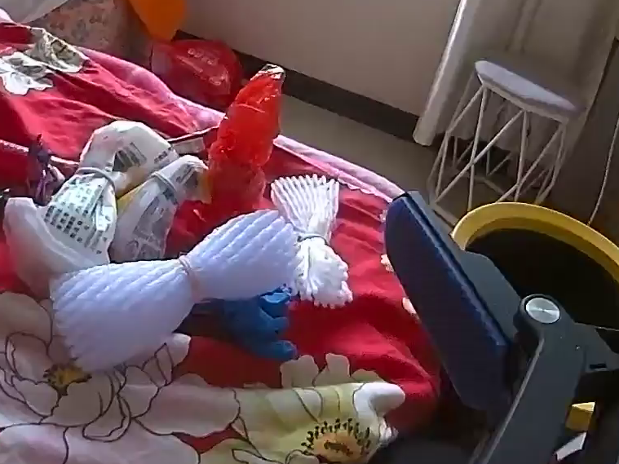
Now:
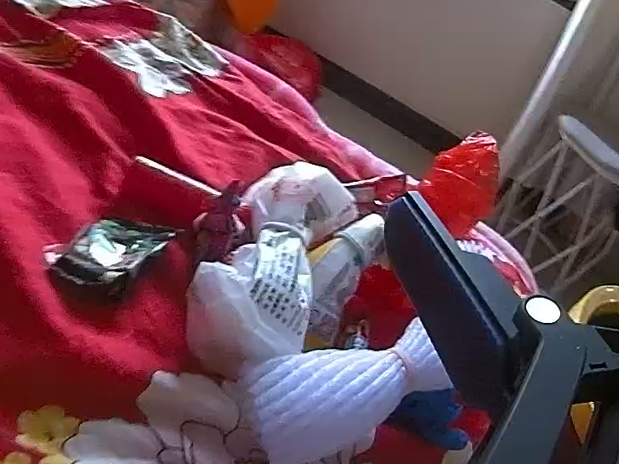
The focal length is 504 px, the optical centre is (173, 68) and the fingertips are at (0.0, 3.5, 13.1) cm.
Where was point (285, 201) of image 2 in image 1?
[94, 151]
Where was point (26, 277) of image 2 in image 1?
out of view
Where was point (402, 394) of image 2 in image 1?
[193, 299]
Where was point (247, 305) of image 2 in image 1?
[42, 227]
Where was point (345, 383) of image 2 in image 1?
[137, 291]
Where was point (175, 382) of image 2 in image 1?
out of view
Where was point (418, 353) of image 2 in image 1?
[202, 261]
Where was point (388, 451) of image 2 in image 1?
[206, 360]
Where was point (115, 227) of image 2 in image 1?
out of view
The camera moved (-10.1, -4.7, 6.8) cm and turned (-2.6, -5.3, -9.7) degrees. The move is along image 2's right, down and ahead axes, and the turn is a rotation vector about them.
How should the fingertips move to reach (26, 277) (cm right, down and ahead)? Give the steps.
Same point in image 1: out of view, so can't triangulate
Depth by eye: about 24.3 cm
Right of the camera: about -7.8 cm
Down from the camera: about 11.1 cm
Offset = (right, down, depth) - fingertips = (-7.8, 11.1, 24.3) - (0.0, 3.5, 13.1) = (-7.8, 7.6, 11.2) cm
Between the fingers? no
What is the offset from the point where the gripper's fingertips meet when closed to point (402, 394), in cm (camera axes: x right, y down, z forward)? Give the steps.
Same point in image 1: (193, 299)
Lens distortion: too large to triangulate
Depth by eye: about 19.6 cm
Right of the camera: about 11.6 cm
Down from the camera: about 16.5 cm
Offset = (right, down, depth) - fingertips = (11.6, 16.5, 19.6) - (0.0, 3.5, 13.1) = (11.6, 13.0, 6.5) cm
Between the fingers? no
